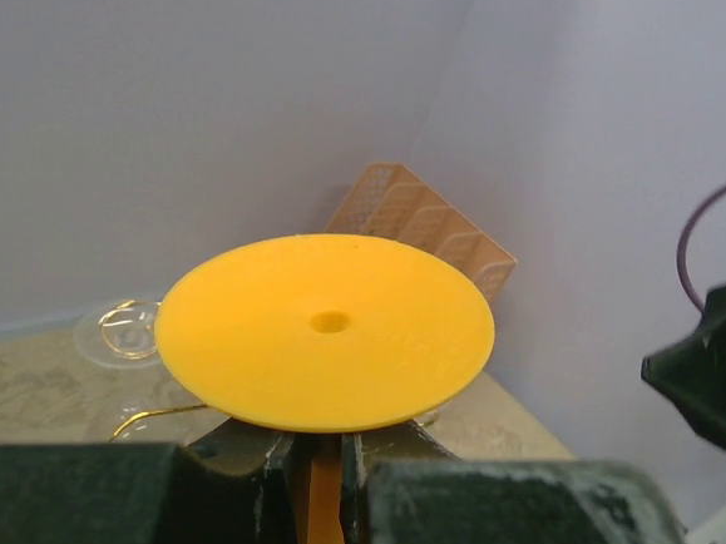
the spot at pixel (x=605, y=88) distance from lens - 771mm.
the spot at pixel (x=258, y=408)/the spot at pixel (x=83, y=49) farther from lens - The spot at pixel (x=83, y=49).
the spot at pixel (x=83, y=49) / the spot at pixel (x=136, y=199) distance - 220mm.
the spot at pixel (x=605, y=88) to the spot at pixel (x=531, y=112) straight line - 127mm.
the spot at pixel (x=40, y=413) vs the spot at pixel (x=531, y=112) farther - The spot at pixel (x=531, y=112).
measured depth of the spot at pixel (x=447, y=208) - 867mm.
the spot at pixel (x=136, y=199) depth estimate - 721mm.
